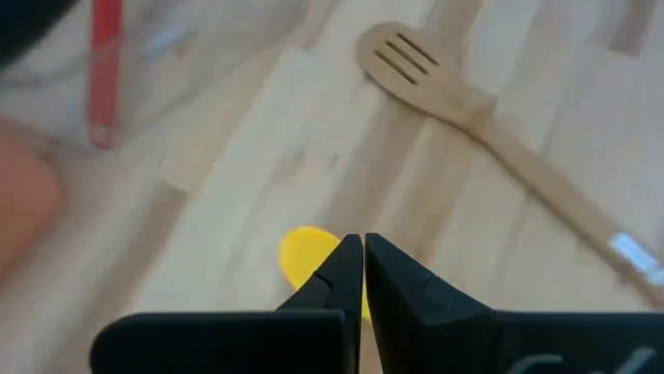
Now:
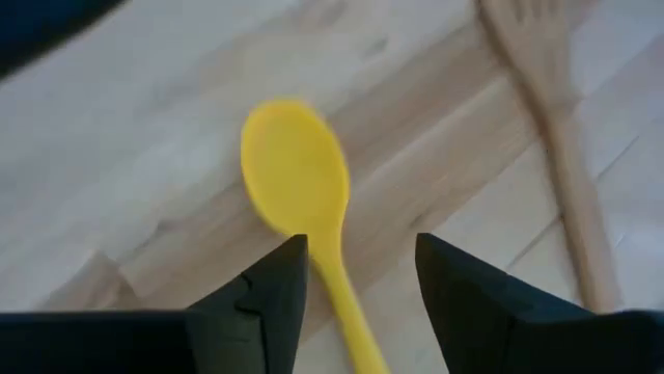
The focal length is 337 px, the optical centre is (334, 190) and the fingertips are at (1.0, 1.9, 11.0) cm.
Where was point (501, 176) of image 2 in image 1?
[467, 186]
